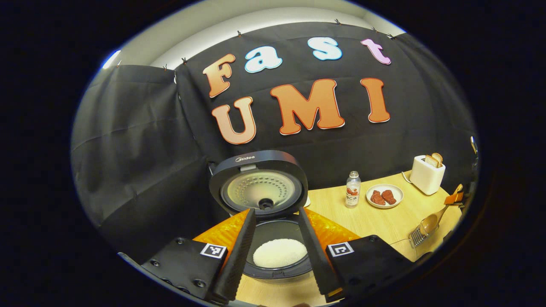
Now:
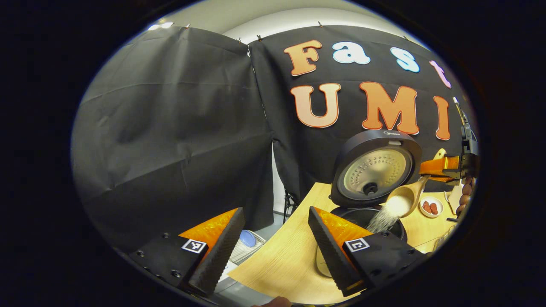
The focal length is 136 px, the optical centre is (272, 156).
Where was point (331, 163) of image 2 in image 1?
hidden
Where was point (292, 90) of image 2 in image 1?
[213, 112]
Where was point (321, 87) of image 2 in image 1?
[236, 103]
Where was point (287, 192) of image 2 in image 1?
hidden
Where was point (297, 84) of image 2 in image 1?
[216, 105]
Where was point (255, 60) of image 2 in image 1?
[180, 86]
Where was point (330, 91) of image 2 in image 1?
[244, 106]
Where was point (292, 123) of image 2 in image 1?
[221, 143]
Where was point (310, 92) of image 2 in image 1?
[227, 110]
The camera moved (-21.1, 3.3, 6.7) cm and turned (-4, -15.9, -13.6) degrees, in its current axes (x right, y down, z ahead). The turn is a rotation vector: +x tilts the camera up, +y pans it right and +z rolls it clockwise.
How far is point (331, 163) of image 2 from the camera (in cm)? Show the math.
Same point in image 1: hidden, so can't triangulate
Depth ≈ 81.3 cm
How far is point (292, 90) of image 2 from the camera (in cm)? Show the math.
Same point in image 1: (213, 112)
Lens distortion: too large to triangulate
Depth ≈ 80.9 cm
